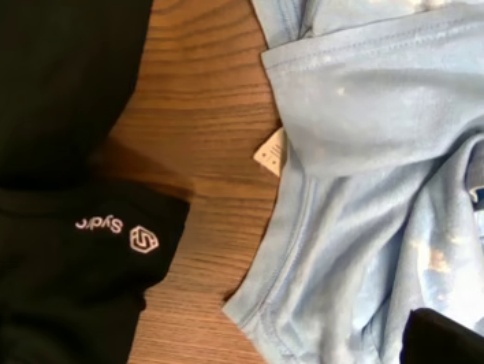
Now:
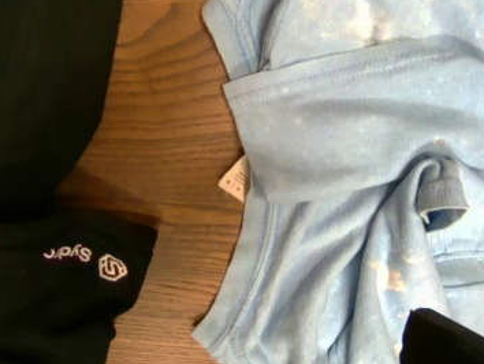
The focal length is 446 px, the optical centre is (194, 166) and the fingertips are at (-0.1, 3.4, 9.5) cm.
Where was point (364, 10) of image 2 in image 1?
out of view
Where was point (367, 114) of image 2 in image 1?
[414, 84]
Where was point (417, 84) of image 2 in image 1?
[471, 52]
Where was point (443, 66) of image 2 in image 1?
out of view
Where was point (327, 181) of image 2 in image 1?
[369, 155]
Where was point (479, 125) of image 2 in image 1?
out of view
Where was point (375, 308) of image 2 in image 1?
[414, 288]
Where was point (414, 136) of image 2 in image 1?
[466, 108]
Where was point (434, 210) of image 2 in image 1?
out of view
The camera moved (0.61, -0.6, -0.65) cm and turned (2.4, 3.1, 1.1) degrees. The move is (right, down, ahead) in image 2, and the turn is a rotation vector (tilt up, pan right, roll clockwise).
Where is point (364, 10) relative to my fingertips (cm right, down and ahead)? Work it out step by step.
Same point in image 1: out of view, so can't triangulate
Estimated depth ≈ 23.7 cm
Right of the camera = (x - centre x) · depth / focal length = (364 - 194) · 23.7 / 446 = 9.0 cm
Down from the camera = (y - centre y) · depth / focal length = (10 - 166) · 23.7 / 446 = -8.3 cm
From the fingertips = (right, down, depth) - fingertips = (9.0, -8.3, 23.7) - (-0.1, 3.4, 9.5) = (9.1, -11.7, 14.2) cm
Between the fingers? no
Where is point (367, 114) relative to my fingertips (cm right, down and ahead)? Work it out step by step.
Same point in image 1: (414, 84)
Lens distortion: small, but the parallax is too slight for a reliable depth
Estimated depth ≈ 23.9 cm
Right of the camera = (x - centre x) · depth / focal length = (367 - 194) · 23.9 / 446 = 9.3 cm
Down from the camera = (y - centre y) · depth / focal length = (114 - 166) · 23.9 / 446 = -2.8 cm
From the fingertips = (right, down, depth) - fingertips = (9.3, -2.8, 23.9) - (-0.1, 3.4, 9.5) = (9.4, -6.2, 14.4) cm
Between the fingers? no
